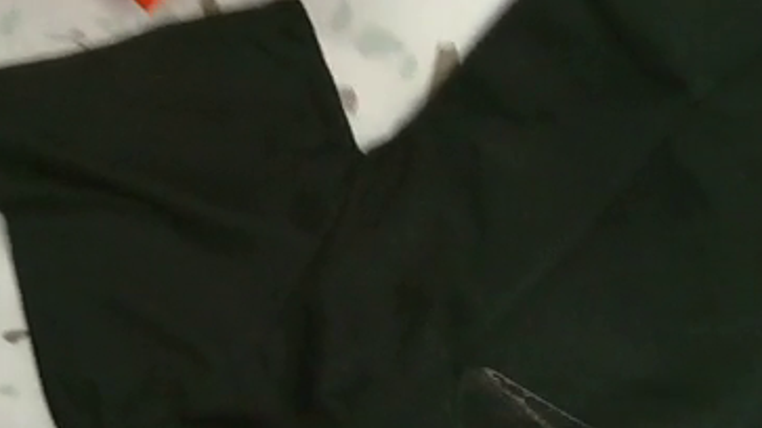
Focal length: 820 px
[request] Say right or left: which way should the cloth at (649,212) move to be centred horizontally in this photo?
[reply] Left
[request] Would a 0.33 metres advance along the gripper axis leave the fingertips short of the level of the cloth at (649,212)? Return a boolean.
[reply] False
